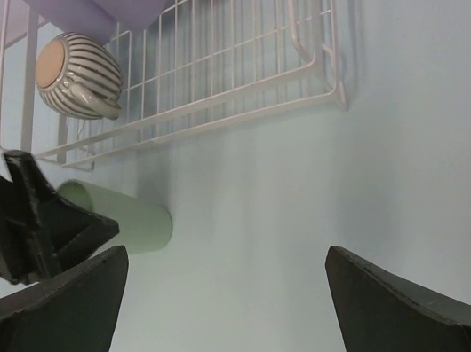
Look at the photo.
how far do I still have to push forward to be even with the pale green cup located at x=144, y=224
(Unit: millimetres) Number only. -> 158
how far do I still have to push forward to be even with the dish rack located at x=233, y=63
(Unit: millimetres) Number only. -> 313
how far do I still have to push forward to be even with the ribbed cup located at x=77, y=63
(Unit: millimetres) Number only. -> 302
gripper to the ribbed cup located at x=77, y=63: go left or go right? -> left
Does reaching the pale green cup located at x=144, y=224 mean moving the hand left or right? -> left
